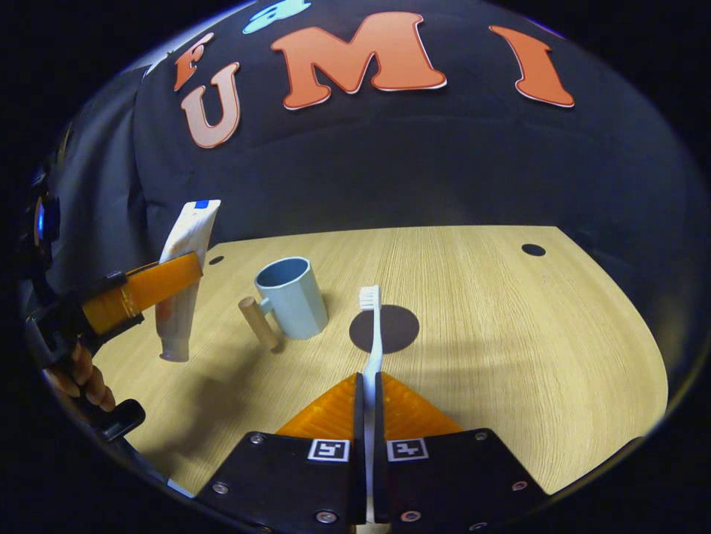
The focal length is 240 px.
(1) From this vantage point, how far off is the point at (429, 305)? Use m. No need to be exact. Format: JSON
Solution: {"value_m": 0.34}
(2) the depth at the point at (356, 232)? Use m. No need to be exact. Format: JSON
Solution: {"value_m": 0.59}
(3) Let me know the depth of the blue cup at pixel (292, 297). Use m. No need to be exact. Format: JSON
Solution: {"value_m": 0.27}
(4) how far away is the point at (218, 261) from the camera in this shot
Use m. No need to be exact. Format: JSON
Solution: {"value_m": 0.61}
